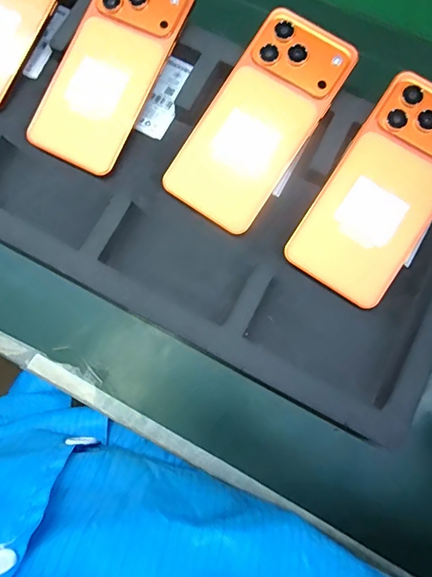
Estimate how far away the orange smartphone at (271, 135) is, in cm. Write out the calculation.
Edges: (322, 29), (201, 215)
Actual size across the view ≈ 16.7 cm
Apparent size = √((322 - 201)² + (215 - 29)²) = 222 px
Focal length ≈ 420 px
Depth = focal length × actual size / apparent size = 420 × 16.7 / 222 = 31.6 cm
